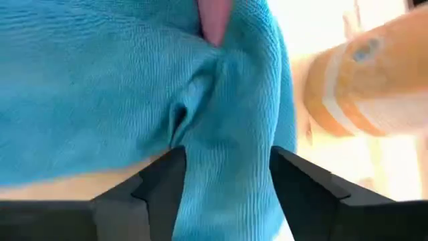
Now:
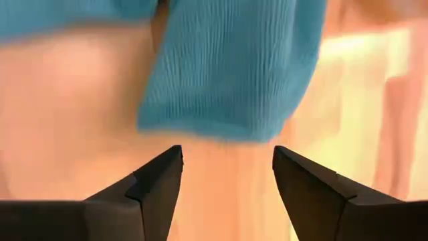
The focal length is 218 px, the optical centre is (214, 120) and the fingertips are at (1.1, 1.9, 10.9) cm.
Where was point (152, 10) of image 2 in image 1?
[163, 147]
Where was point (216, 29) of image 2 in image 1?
[213, 170]
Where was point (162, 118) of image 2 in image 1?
out of view
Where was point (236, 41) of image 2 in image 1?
[228, 180]
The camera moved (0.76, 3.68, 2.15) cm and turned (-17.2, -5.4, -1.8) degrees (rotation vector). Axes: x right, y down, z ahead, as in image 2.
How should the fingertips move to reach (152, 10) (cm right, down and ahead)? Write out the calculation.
Match in image 1: (163, 147)
Lens distortion: small
Without the rotation = (163, 147) rotated by (17.2, 5.4, 1.8) degrees = (184, 80)
Parallax in y = 80 - 10 = 70 px
Pixels from centre = 80 - 120 = -40 px
Depth = (focal length * move down - pixels from centre * move ahead) / parallax = (218 * 3.68 - (-40) * 2.15) / 70 = (802.24 - (-86)) / 70 = 888.24 / 70 = 12.7 cm
Right of the camera = (x - centre x) * depth / focal length = (152 - 214) * 12.7 / 218 = -3.6 cm
Down from the camera = (y - centre y) * depth / focal length = (10 - 120) * 12.7 / 218 = -6.4 cm
From the fingertips = (right, down, depth) - fingertips = (-3.6, -6.4, 12.7) - (1.1, 1.9, 10.9) = (-4.7, -8.3, 1.8) cm
Between the fingers? no
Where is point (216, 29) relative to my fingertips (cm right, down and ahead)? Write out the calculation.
Match in image 1: (213, 170)
Lens distortion: small
Without the rotation = (213, 170) rotated by (17.2, 5.4, 1.8) degrees = (233, 104)
Parallax in y = 104 - 29 = 75 px
Pixels from centre = 104 - 120 = -16 px
Depth = (focal length * move down - pixels from centre * move ahead) / parallax = (218 * 3.68 - (-16) * 2.15) / 75 = (802.24 - (-34.4)) / 75 = 836.64 / 75 = 11.2 cm
Right of the camera = (x - centre x) * depth / focal length = (216 - 214) * 11.2 / 218 = 0.1 cm
Down from the camera = (y - centre y) * depth / focal length = (29 - 120) * 11.2 / 218 = -4.7 cm
From the fingertips = (right, down, depth) - fingertips = (0.1, -4.7, 11.2) - (1.1, 1.9, 10.9) = (-1.0, -6.6, 0.3) cm
Between the fingers? no
